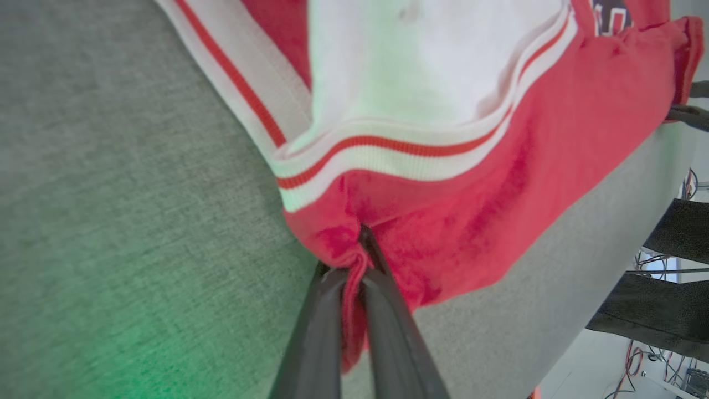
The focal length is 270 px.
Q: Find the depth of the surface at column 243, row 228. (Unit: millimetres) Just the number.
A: 84
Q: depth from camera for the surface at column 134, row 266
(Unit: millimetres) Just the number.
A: 74
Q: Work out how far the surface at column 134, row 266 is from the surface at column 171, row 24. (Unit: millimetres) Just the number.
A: 68
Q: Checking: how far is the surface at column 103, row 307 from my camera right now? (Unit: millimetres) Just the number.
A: 72
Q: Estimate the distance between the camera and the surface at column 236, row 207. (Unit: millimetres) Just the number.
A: 82
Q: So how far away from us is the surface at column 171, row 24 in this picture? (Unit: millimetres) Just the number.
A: 74
